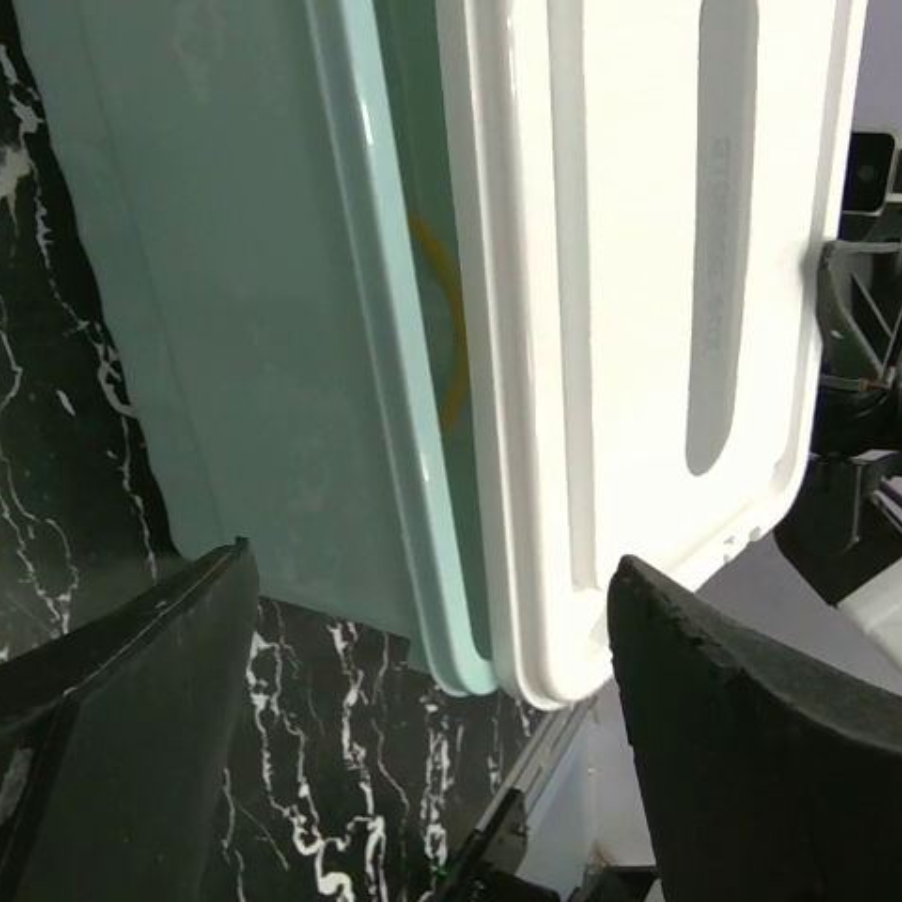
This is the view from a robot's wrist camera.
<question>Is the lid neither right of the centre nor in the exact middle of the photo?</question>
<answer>No</answer>
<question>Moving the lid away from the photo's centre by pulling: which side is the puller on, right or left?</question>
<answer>Right</answer>
